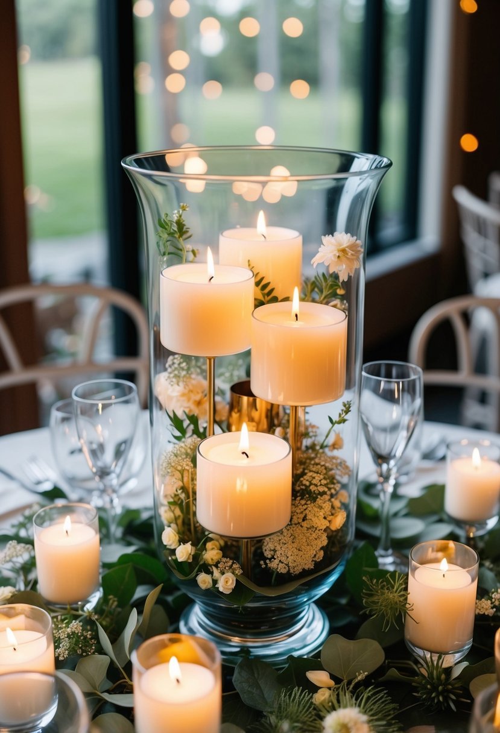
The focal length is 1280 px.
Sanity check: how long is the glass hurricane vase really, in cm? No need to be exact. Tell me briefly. Around 36 centimetres long.
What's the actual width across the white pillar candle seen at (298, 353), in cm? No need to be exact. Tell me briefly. Around 7 centimetres, I'd say.
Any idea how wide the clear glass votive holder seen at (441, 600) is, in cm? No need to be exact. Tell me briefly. 5 centimetres
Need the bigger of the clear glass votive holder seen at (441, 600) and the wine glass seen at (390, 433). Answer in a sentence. The wine glass is bigger.
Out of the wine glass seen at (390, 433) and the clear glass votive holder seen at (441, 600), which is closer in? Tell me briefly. Should be the clear glass votive holder.
